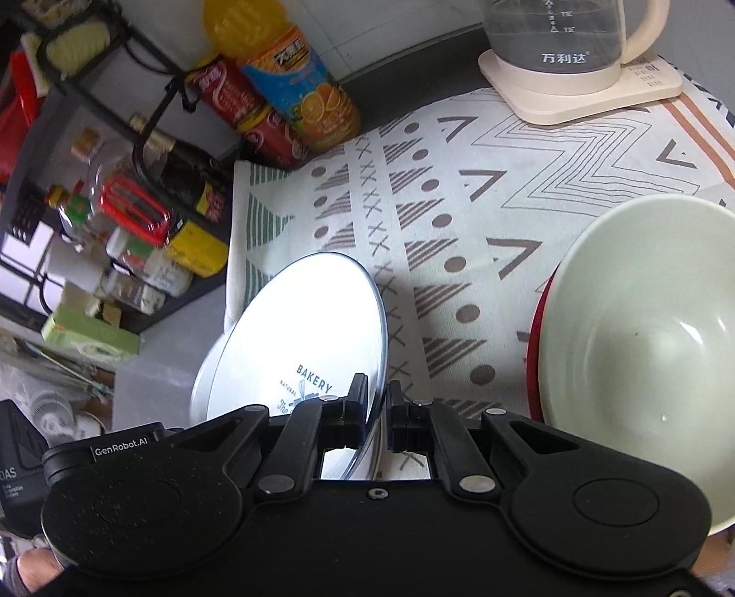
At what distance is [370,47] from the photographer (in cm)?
34.6

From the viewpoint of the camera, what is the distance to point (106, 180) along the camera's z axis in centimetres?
24.8

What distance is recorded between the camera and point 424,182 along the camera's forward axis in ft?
1.010

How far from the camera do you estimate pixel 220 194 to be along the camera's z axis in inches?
13.78

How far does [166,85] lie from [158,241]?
192 mm

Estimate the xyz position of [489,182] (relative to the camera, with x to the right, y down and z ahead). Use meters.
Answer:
(0.097, -0.105, 0.275)

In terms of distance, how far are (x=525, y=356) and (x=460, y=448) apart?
0.162m

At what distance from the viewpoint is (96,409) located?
2.372 ft

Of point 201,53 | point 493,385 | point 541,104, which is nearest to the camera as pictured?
point 493,385

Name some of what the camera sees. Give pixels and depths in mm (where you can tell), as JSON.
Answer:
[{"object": "pale green bowl", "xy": [643, 340], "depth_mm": 153}, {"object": "red-rimmed bowl", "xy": [537, 331]}, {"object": "orange juice bottle", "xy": [294, 78], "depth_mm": 296}, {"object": "patterned cloth", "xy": [460, 193], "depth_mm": 285}]

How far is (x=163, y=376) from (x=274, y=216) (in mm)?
272

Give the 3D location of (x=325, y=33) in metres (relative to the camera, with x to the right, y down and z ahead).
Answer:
(-0.064, -0.329, 0.321)

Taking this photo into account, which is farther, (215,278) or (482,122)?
(215,278)

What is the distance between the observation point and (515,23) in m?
0.196

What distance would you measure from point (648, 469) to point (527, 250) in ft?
0.686

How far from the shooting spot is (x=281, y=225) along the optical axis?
0.380 meters

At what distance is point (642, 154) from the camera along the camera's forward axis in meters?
0.210

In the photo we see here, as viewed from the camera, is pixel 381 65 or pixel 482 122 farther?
pixel 381 65
